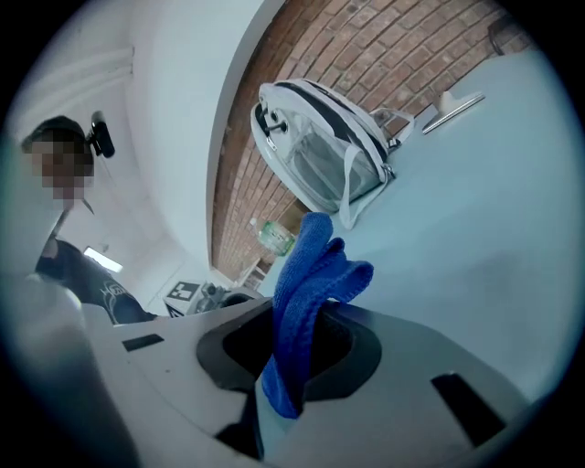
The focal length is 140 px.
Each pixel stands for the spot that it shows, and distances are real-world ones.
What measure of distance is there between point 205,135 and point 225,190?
0.496m

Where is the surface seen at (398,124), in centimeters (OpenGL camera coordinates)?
(39.4, 39.5, -35.9)

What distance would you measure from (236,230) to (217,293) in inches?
49.93

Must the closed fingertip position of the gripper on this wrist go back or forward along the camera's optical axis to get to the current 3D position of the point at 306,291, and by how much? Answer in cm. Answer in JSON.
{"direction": "back", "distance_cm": 2.2}

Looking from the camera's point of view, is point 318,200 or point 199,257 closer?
point 318,200

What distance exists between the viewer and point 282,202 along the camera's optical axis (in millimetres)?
884

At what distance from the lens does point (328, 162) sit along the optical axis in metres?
0.272

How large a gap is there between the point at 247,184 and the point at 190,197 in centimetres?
67.5

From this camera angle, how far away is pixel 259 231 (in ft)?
1.851

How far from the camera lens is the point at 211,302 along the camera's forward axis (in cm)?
22.0

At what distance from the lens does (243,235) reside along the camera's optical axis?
4.658ft

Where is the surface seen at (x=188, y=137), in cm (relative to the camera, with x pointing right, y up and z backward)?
(-64.1, 58.1, -63.9)

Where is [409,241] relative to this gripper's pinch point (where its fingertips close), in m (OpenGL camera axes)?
(0.144, 0.041, -0.026)

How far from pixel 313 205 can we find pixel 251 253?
4.597 feet

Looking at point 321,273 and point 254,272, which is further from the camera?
point 254,272

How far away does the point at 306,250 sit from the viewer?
97mm

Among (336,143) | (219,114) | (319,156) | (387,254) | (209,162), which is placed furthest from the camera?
(209,162)

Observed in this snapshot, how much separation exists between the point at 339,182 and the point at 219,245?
6.879 feet

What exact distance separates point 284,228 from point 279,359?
0.549 meters

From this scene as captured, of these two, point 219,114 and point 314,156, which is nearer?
point 314,156

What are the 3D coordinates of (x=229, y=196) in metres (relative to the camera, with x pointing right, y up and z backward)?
(-0.520, 0.286, -1.078)

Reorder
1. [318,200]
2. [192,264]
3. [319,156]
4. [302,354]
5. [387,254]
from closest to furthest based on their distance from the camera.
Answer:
[302,354] → [387,254] → [319,156] → [318,200] → [192,264]

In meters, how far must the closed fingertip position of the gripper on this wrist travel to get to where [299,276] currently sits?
0.030

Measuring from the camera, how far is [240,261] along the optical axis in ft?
6.690

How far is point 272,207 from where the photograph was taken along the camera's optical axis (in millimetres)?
955

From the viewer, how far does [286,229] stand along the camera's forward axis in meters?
0.621

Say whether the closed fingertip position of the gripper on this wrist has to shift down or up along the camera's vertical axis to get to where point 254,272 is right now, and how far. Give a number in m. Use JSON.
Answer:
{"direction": "down", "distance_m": 0.444}
